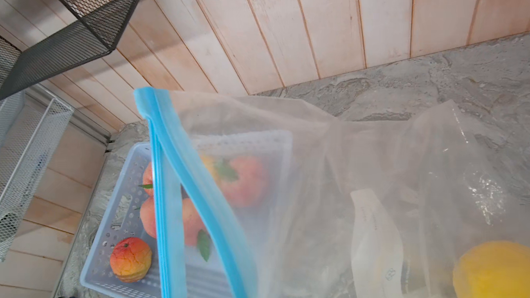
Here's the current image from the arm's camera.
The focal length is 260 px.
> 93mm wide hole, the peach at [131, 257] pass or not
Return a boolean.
True
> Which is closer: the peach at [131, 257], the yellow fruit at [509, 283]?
yellow fruit
